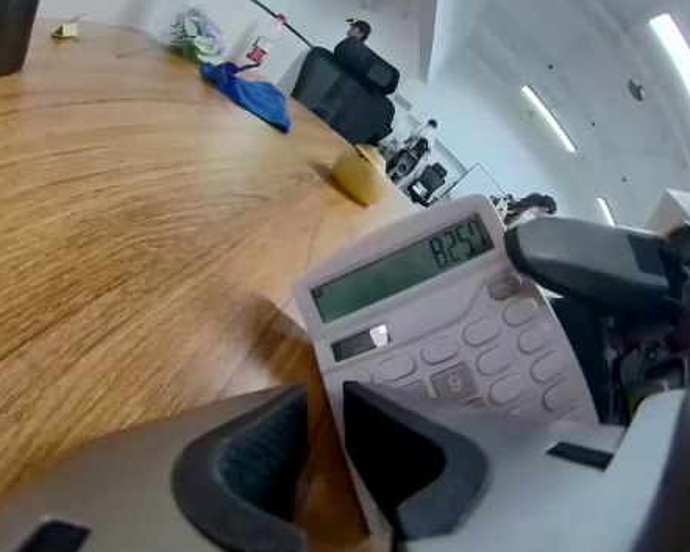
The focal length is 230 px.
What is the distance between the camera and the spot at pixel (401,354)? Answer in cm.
Roughly 11.6 cm.
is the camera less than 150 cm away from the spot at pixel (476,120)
No.
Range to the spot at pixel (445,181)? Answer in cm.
Roughly 431.6 cm.
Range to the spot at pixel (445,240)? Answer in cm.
Roughly 11.9 cm.
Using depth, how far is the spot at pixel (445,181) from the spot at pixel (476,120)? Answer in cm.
Roughly 128.3 cm.
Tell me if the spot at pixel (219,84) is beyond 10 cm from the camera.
Yes.
